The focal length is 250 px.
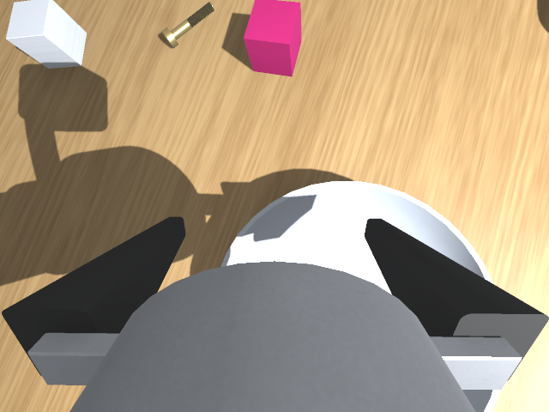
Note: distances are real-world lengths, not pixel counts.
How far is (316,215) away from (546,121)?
0.606 ft

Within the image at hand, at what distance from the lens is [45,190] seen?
23.0cm

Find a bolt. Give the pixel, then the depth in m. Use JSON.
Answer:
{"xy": [187, 25], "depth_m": 0.228}

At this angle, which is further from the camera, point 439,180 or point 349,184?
point 439,180

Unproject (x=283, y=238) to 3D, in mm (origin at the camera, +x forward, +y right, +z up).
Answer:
(181, 7, -23)

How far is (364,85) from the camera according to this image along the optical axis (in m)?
0.207

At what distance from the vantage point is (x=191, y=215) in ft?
0.681

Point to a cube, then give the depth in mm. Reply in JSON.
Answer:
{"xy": [274, 36], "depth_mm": 185}

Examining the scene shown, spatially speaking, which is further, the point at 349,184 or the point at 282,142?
the point at 282,142

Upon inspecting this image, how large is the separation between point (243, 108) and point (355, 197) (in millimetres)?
125

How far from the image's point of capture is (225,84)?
0.224 metres

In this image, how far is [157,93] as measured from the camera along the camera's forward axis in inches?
9.11

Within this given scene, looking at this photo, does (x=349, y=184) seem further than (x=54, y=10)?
No

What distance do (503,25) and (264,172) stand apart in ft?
0.737

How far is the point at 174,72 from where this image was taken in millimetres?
233

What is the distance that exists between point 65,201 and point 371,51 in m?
0.299

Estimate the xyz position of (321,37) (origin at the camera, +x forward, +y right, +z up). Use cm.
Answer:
(21.9, 4.1, 14.8)

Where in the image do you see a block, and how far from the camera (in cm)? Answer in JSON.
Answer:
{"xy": [46, 33], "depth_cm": 21.4}

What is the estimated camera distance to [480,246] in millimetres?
176

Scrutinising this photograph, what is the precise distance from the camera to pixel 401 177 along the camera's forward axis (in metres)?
0.191
